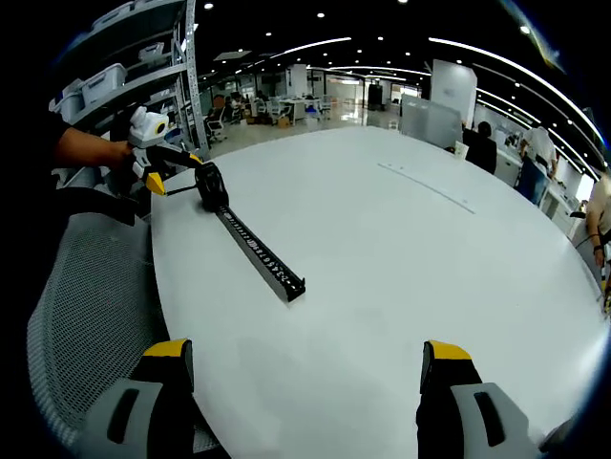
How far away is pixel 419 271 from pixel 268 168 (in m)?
0.412

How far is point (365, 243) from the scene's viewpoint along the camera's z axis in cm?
28.2

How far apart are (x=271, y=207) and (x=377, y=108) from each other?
235.86 inches

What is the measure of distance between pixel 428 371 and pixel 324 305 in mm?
156

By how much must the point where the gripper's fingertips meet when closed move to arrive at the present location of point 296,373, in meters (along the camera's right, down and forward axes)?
(-0.016, 0.059, 0.034)

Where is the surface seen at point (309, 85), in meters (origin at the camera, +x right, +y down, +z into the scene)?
(0.028, -4.521, 4.511)

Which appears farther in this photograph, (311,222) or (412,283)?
(311,222)

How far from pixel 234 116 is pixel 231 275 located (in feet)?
18.135

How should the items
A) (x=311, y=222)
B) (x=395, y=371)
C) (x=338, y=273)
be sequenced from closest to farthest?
(x=395, y=371)
(x=338, y=273)
(x=311, y=222)

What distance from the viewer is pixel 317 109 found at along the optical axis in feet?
13.525

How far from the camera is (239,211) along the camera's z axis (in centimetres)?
34.3

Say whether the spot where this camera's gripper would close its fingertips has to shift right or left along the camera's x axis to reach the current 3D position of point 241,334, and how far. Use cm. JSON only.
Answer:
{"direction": "left", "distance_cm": 7.5}

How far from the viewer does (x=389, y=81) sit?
4089 mm

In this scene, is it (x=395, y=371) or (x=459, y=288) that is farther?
(x=459, y=288)

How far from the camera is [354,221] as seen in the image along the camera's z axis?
31.8 cm

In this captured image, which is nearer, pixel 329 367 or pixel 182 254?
pixel 329 367

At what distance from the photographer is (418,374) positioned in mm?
148

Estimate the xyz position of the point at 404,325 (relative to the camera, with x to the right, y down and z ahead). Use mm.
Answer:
(104, 90, 190)

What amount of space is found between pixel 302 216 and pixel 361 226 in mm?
97

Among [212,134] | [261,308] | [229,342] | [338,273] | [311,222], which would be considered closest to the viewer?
[229,342]

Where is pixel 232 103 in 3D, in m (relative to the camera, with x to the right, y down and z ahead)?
(-2.017, -3.683, 4.131)

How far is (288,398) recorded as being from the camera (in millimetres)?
141

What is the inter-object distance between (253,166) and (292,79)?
5.661 metres

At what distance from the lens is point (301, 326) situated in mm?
196

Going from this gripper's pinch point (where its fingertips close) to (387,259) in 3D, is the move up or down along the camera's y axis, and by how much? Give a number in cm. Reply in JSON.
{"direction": "up", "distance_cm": 4.0}

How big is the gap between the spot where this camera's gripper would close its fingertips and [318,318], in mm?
78

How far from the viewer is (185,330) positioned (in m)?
0.185
